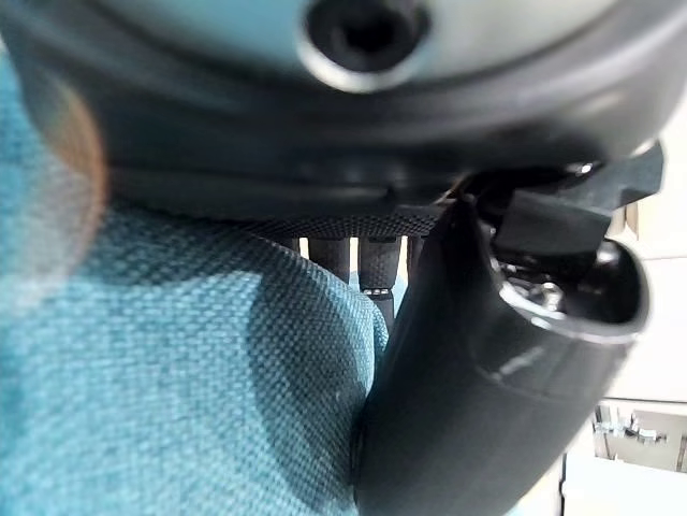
* **measured depth of pixel (223, 482) (millimeters):** 62
* **depth to pixel (435, 191) (millimeters):** 65
* **sensor-to-pixel (339, 466) distance (millimeters):** 78
* **sensor-to-pixel (274, 41) distance (millimeters):** 43
